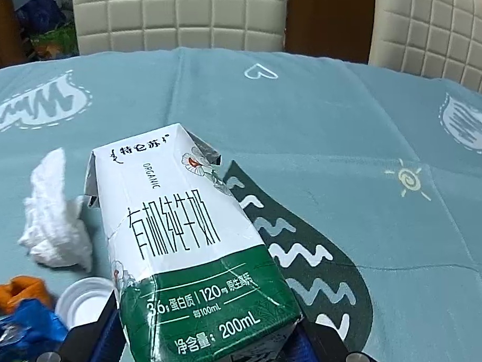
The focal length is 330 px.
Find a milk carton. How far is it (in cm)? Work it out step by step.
Location: (186, 251)
Edge pixels: (114, 281), (258, 234)
Apparent size = sqrt((258 - 114)^2 + (281 - 234)^2) = 151 px
True size ≈ 4.7 cm
Distance = focal length * true size / apparent size = 330 * 4.7 / 151 = 10.3 cm
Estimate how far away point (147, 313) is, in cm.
8.5
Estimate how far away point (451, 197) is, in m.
0.236
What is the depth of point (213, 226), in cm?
10.3
